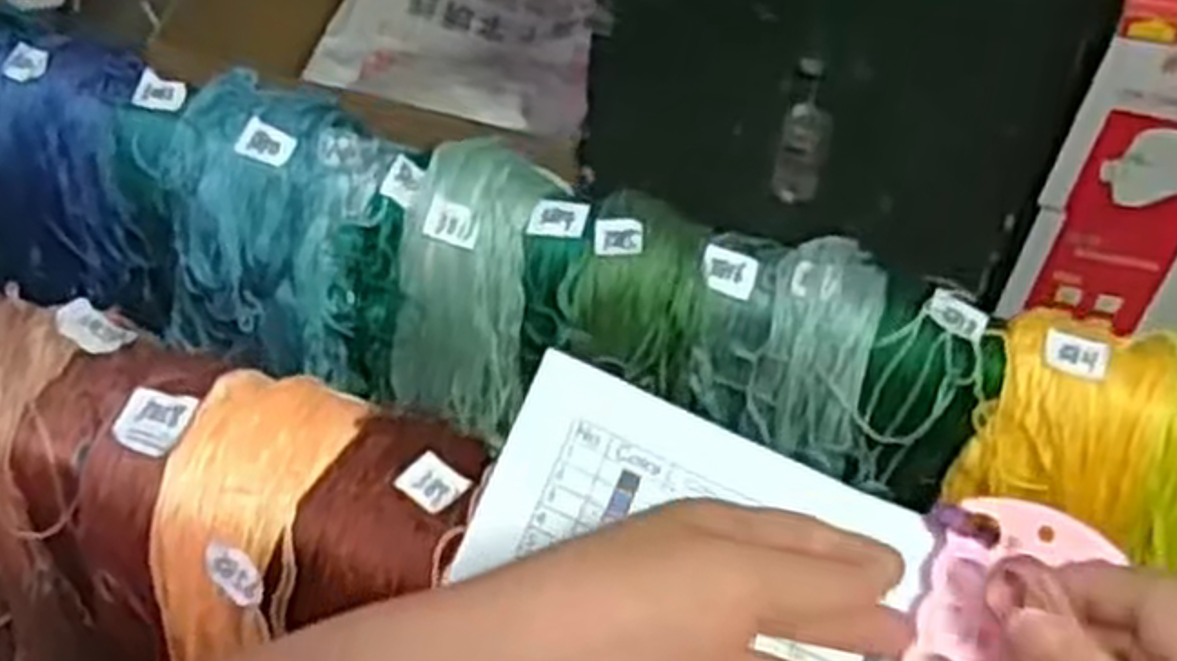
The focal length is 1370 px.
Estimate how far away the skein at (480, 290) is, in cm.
66.9
